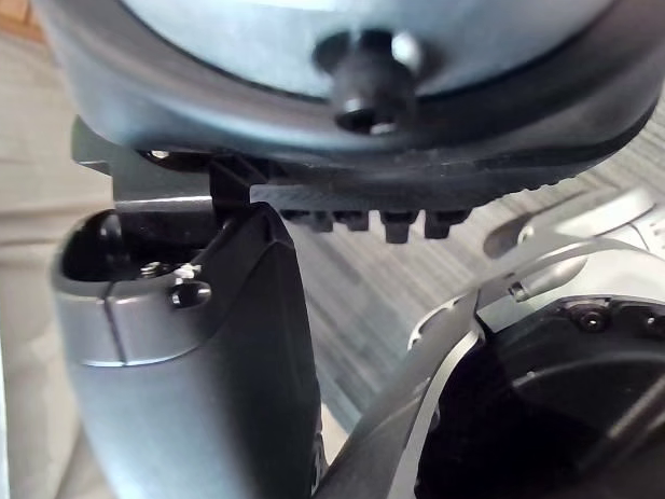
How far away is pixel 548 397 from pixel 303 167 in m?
0.123

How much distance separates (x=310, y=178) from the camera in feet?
0.236

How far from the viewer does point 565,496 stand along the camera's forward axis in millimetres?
80

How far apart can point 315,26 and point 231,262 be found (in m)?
0.036

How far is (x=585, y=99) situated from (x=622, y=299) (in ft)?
0.363

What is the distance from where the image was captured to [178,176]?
0.058m

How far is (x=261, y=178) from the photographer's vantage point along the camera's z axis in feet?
0.228

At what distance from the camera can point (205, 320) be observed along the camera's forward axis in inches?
1.99

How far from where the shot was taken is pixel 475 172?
6.8 cm

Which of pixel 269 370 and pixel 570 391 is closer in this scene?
pixel 269 370

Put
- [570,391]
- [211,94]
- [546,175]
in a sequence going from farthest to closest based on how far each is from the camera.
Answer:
[570,391], [546,175], [211,94]

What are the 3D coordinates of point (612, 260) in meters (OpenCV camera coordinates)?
(0.115, 0.004, 0.130)

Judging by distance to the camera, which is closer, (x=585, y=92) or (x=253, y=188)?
(x=585, y=92)

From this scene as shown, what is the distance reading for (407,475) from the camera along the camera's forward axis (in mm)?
71

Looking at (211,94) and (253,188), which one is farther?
(253,188)

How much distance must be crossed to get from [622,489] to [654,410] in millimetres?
59

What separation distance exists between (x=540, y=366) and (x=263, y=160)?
12.7 cm

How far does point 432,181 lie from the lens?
73 millimetres

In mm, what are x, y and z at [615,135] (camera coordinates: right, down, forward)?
(52, -21, 58)

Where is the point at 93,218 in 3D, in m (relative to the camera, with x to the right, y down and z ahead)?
(-0.045, -0.006, 0.063)

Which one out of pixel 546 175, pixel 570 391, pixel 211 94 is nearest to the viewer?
pixel 211 94

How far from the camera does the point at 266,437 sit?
62mm

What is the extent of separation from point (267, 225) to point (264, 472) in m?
0.048
